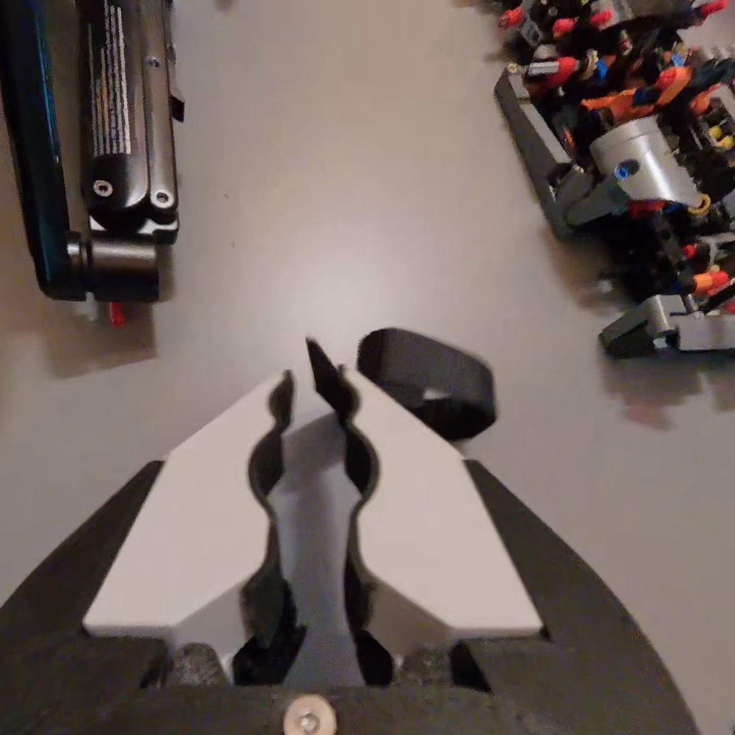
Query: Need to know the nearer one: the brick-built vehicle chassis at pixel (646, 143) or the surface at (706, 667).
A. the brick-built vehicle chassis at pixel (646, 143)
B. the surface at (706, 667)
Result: B
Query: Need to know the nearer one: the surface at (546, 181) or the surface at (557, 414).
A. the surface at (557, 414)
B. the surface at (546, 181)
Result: A
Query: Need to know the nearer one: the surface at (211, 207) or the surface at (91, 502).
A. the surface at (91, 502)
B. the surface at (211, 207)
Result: A
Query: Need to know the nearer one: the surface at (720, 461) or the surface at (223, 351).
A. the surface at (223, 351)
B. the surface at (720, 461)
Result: A
